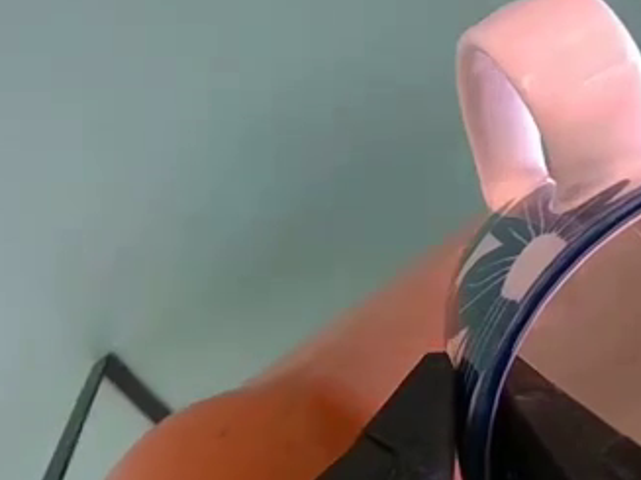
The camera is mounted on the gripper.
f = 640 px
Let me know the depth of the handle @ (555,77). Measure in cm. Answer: ~9.8cm
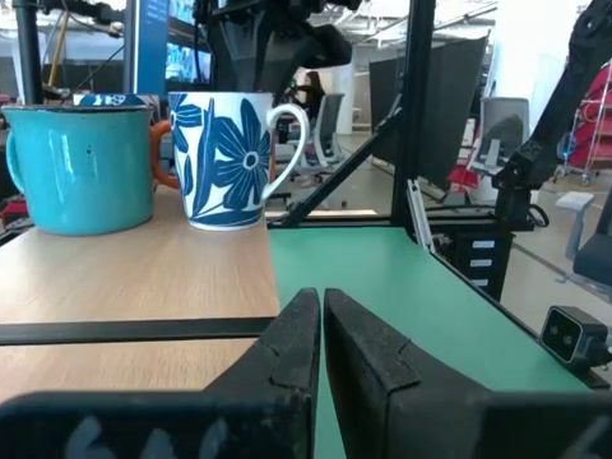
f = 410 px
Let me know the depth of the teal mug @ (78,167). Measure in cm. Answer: ~29.4cm
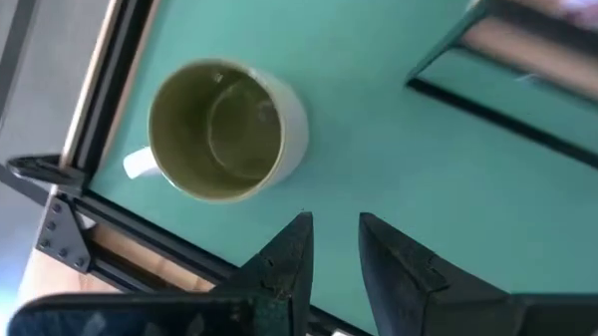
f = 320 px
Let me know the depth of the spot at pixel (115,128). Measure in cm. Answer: ~31.8cm
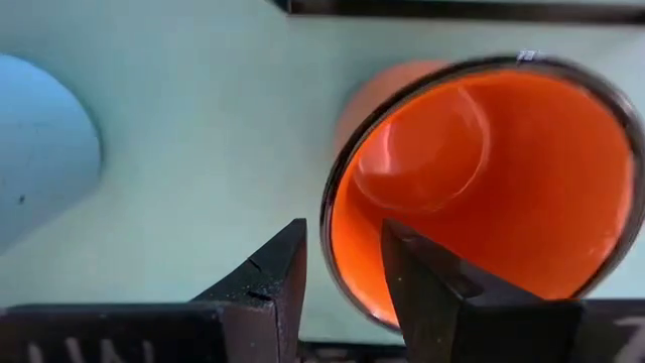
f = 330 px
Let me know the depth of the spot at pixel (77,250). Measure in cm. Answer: ~23.7cm
